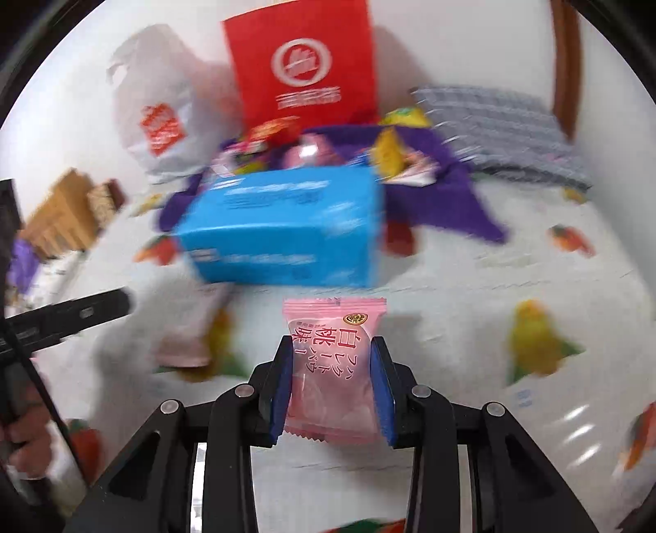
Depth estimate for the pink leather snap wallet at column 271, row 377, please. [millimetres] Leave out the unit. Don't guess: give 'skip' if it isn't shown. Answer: skip
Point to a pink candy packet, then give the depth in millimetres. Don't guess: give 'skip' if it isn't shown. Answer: column 334, row 349, 113 millimetres
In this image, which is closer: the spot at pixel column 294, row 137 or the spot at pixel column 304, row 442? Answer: spot at pixel column 304, row 442
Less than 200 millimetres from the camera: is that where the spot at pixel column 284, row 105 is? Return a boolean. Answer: false
